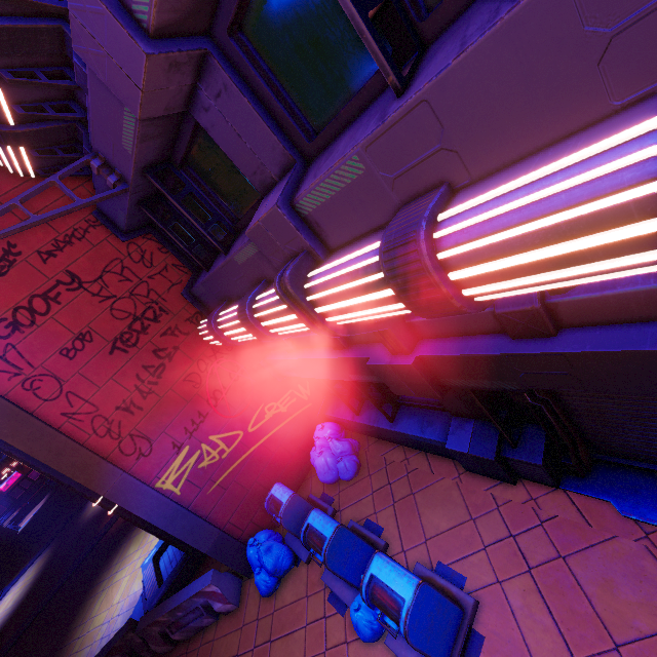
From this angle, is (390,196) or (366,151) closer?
(366,151)

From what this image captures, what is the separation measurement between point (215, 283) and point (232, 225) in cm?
130

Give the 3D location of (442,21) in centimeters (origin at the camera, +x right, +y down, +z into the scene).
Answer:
(72, -193, 206)

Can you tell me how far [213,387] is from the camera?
7629 millimetres

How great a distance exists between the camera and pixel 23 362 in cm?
586

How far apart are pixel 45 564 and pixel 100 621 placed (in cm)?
1242

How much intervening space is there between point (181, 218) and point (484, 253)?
571cm

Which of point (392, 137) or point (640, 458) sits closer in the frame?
point (392, 137)

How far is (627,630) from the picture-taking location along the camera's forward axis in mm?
3473

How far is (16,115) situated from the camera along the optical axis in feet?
15.5

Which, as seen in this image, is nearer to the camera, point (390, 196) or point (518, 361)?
point (390, 196)

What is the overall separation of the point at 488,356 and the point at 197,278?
6180 millimetres

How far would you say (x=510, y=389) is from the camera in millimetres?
3627

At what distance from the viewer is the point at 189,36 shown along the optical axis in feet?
9.55

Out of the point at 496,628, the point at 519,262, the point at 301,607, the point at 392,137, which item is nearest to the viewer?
the point at 519,262

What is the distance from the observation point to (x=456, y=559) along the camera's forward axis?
501 centimetres

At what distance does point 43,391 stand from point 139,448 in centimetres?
199

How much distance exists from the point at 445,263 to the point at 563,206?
2.27 ft

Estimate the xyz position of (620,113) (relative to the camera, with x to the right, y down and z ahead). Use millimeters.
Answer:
(1365, -1005, 1535)

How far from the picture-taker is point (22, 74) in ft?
13.5

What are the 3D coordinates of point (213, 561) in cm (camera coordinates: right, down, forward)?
(-311, 627, 886)

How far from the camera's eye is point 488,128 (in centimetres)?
190

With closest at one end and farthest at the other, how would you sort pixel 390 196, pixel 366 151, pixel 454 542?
pixel 366 151 < pixel 390 196 < pixel 454 542
